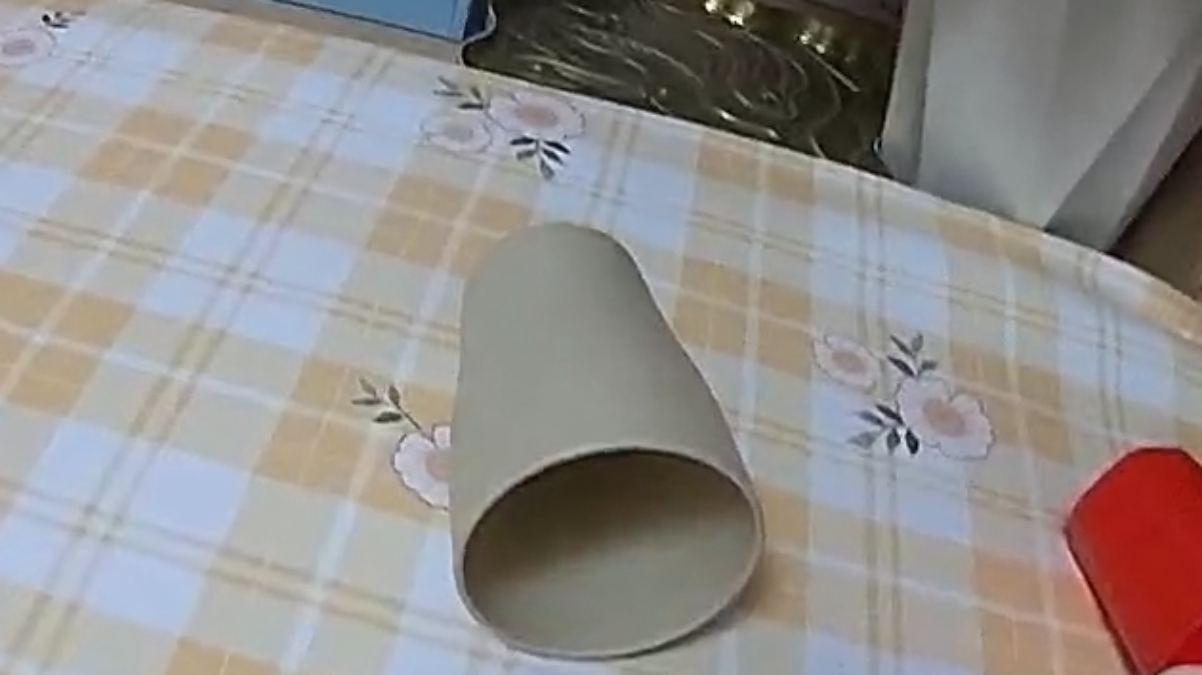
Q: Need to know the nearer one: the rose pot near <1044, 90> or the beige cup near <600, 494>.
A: The beige cup
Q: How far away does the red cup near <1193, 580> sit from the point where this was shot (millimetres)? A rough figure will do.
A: 301 millimeters
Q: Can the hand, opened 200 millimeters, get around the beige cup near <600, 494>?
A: Yes
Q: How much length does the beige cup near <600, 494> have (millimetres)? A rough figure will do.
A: 113 millimeters
